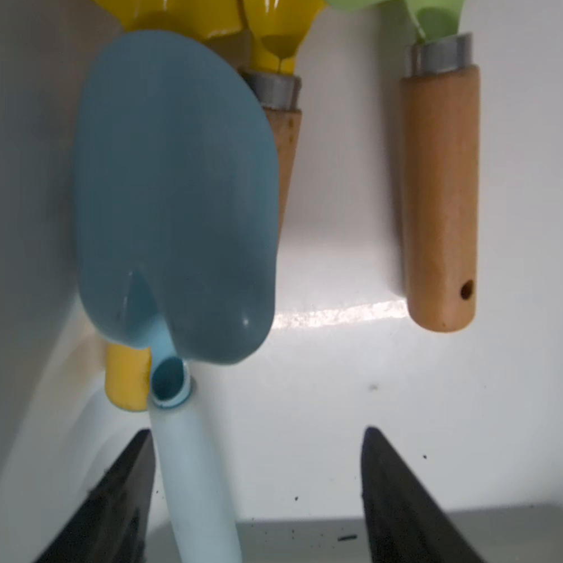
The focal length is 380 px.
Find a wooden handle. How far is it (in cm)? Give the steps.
Location: (440, 99)
Opposite edges: (440, 74), (440, 331)
Size in the image = 331 - 74 = 257 px
Actual size ~ 7.6 cm
Depth = focal length * actual size / size in the image = 380 * 7.6 / 257 = 11.2 cm
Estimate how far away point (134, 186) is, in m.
0.104
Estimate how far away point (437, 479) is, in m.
0.171
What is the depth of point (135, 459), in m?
0.082
